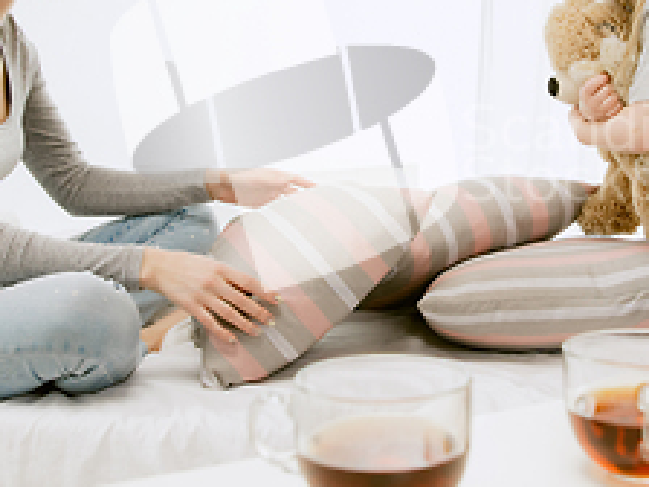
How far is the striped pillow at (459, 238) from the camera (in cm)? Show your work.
Edges: (364, 297), (589, 197)
True span ≈ 34.9 cm
Apparent span = sqrt((589 - 364)^2 + (297 - 197)^2) = 246 px
Focal length ≈ 1100 px
Depth = focal length * true span / apparent span = 1100 * 34.9 / 246 = 156.1 cm
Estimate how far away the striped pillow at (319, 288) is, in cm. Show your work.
Edges: (202, 381), (420, 194)
True span ≈ 36.2 cm
Apparent span = sqrt((420 - 202)^2 + (381 - 194)^2) = 287 px
Depth = focal length * true span / apparent span = 1100 * 36.2 / 287 = 138.7 cm
